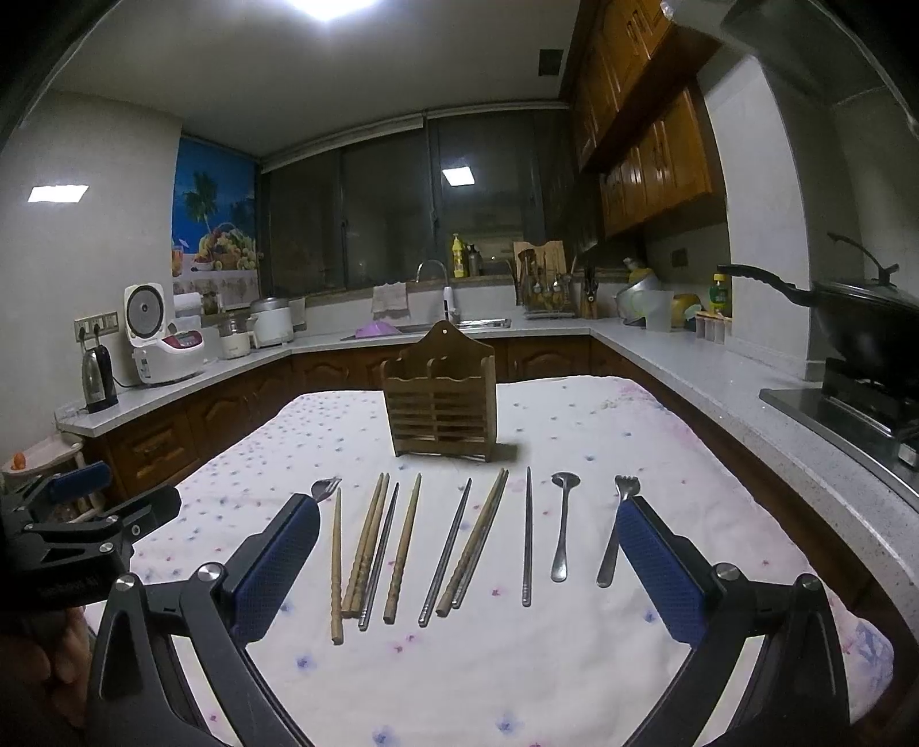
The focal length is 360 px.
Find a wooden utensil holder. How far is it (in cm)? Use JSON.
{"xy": [438, 387], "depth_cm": 46.2}
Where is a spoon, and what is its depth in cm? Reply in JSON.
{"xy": [566, 481], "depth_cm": 39.7}
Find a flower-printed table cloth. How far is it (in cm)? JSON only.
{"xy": [575, 667], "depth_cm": 17.0}
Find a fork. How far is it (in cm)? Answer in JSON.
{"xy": [626, 486], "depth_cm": 36.7}
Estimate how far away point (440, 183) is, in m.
1.988
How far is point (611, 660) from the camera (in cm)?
16.9
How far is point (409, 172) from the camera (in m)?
1.991
